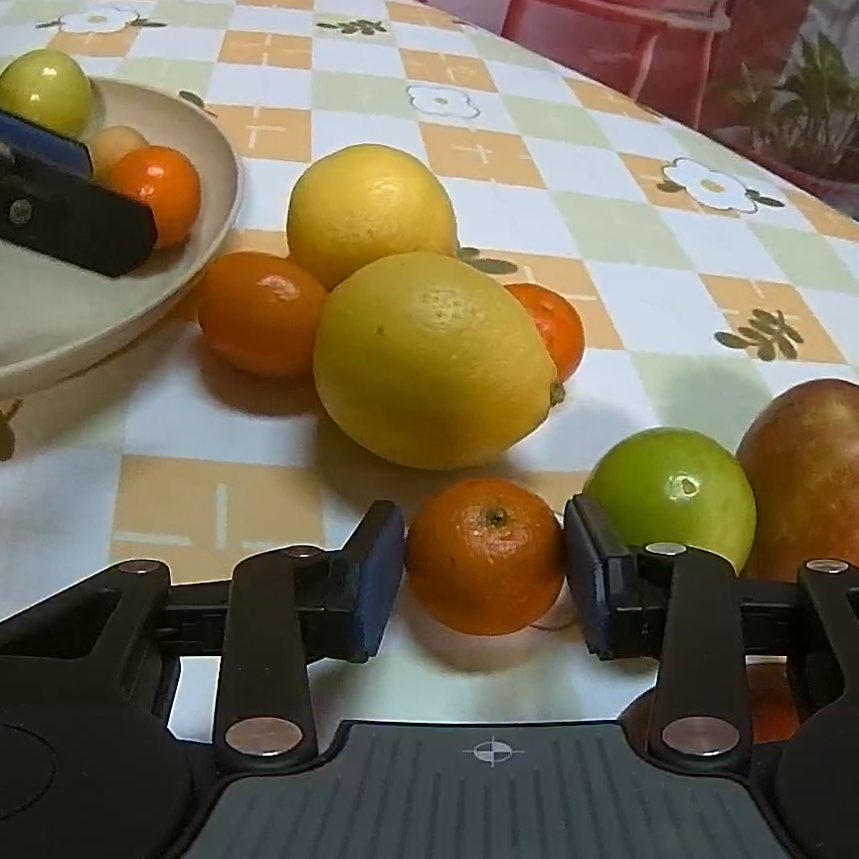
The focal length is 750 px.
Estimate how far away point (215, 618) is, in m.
0.085
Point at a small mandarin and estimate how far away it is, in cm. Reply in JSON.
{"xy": [485, 556], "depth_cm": 13.9}
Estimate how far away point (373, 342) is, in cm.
17.6
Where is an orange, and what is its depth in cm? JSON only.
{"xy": [261, 313], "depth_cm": 20.0}
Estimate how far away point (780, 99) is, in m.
1.015
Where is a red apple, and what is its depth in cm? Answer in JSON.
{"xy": [846, 480], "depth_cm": 16.3}
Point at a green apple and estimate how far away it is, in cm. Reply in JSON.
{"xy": [671, 496], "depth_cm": 16.5}
